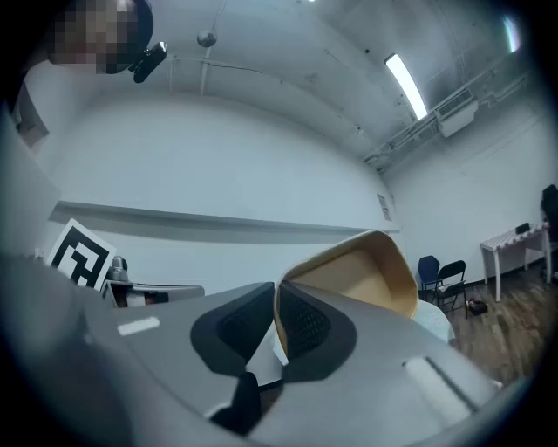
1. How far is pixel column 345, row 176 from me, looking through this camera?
1.80 m
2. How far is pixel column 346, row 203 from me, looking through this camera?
1.56 m
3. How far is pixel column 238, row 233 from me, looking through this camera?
1.04 m
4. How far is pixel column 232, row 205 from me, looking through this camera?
0.91 m
